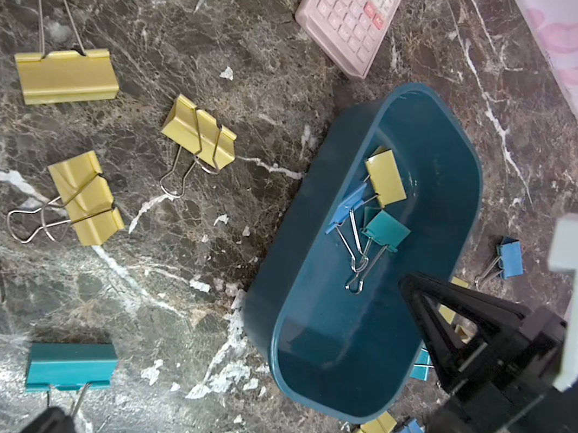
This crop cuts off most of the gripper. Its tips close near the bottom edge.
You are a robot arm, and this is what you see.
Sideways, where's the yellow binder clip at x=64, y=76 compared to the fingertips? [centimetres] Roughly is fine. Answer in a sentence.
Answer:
Lining my fingers up with the yellow binder clip at x=64, y=76 takes a sideways move of 10 cm to the left.
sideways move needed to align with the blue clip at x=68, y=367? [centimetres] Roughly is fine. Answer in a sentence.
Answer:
The sideways correction needed to align the end effector with the blue clip at x=68, y=367 is 11 cm to the left.
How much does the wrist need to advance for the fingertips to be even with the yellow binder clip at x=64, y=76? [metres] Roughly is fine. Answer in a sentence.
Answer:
Depth-wise, along the approach, the yellow binder clip at x=64, y=76 lies in front of the fingers by 0.16 m.
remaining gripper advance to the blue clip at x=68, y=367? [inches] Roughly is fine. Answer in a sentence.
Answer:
Along the gripper's pointing direction, the blue clip at x=68, y=367 lies ahead of the fingertips by 4 in.
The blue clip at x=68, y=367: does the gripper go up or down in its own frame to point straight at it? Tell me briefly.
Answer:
It's down.
